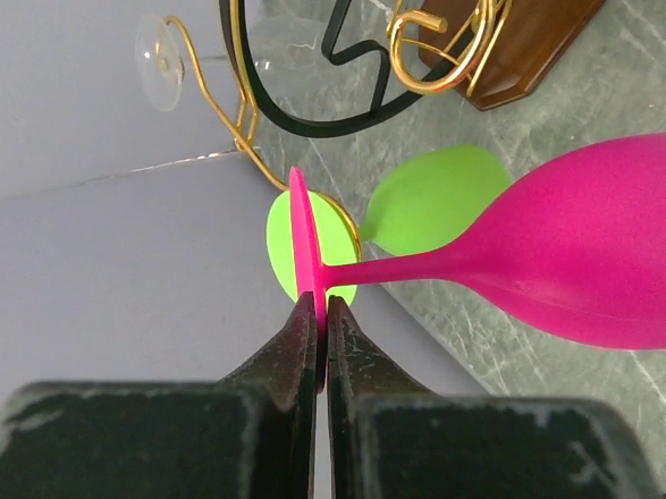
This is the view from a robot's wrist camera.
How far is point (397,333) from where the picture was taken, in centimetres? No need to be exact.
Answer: Around 58cm.
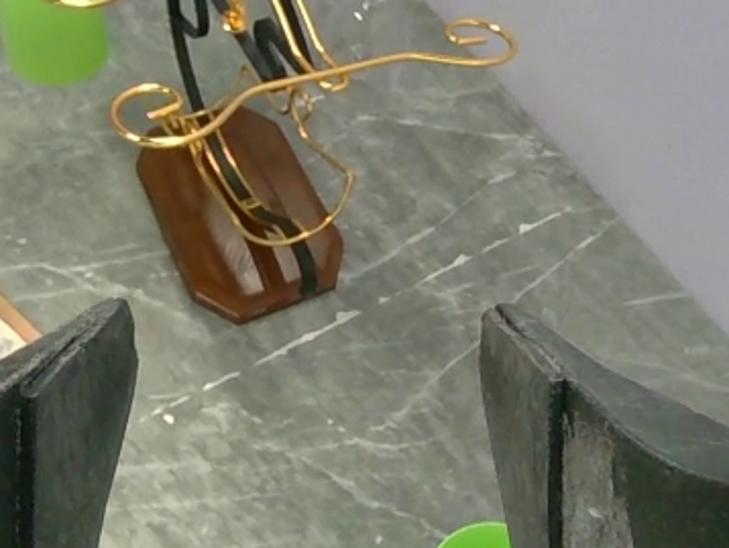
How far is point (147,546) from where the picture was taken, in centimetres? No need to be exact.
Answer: Around 56cm.
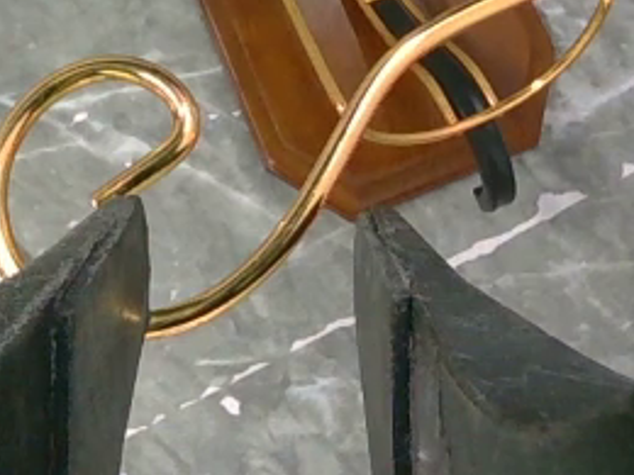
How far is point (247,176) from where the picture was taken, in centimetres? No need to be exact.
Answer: Around 43cm.
